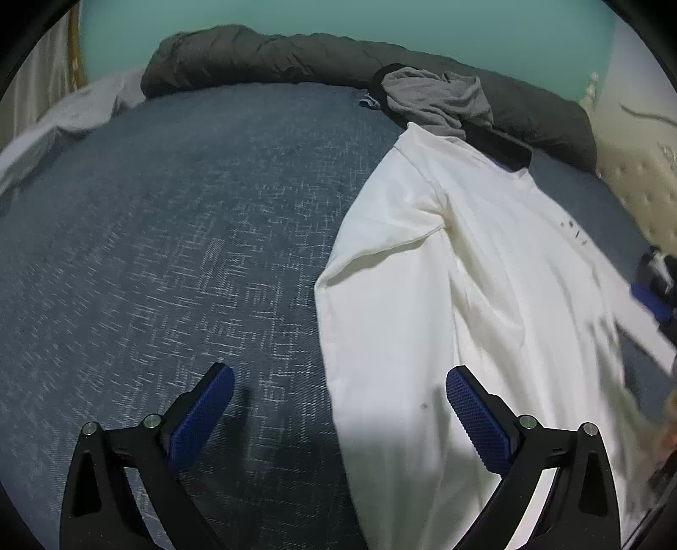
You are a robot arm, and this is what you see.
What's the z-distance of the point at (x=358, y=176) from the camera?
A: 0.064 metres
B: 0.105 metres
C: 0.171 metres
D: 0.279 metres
D
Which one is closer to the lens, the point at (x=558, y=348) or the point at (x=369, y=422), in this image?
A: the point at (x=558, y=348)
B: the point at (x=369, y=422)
B
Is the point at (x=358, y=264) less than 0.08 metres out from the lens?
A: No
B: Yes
A
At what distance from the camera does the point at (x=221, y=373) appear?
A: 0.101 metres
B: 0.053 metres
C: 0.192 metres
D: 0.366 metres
A
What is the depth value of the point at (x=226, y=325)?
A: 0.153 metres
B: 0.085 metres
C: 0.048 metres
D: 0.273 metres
A
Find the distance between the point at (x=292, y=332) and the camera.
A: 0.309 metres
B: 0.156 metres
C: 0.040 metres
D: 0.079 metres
B
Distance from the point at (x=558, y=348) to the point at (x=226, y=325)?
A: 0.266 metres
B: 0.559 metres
A
